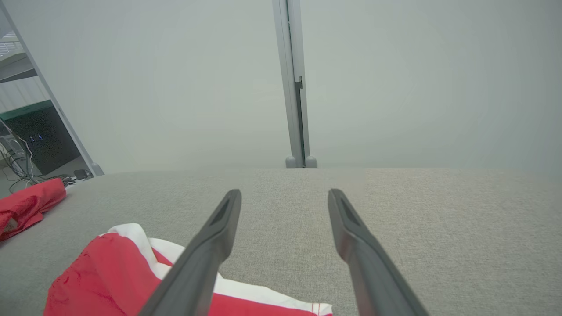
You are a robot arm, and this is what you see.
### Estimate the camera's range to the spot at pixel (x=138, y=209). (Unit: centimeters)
38.2 cm

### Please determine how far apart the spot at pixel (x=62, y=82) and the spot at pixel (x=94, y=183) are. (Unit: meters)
0.630 m

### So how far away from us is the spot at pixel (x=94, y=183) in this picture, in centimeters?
54.8 cm

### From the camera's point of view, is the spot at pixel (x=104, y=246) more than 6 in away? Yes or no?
yes

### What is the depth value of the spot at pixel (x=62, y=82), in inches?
32.8 in

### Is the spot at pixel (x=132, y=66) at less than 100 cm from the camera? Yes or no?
yes

